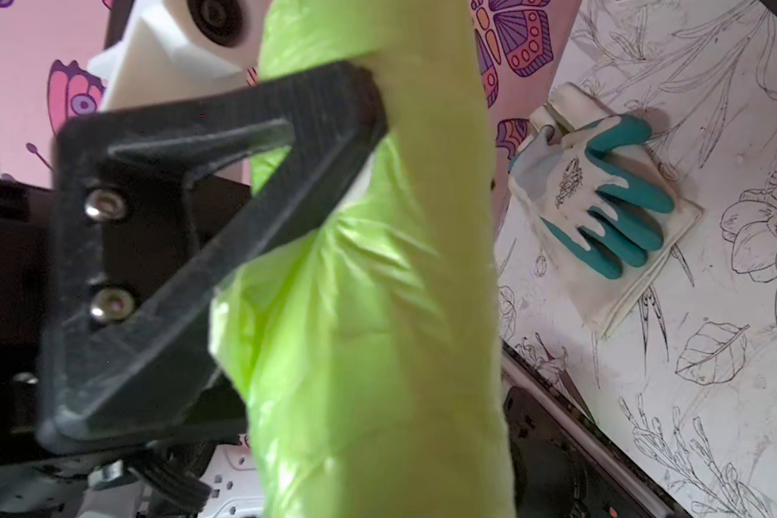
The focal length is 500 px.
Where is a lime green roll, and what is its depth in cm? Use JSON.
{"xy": [386, 494], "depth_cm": 7.5}
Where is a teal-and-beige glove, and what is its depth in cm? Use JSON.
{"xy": [574, 188], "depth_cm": 46.5}
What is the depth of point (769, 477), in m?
0.30
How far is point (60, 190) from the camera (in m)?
0.11
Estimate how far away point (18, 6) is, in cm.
44.1
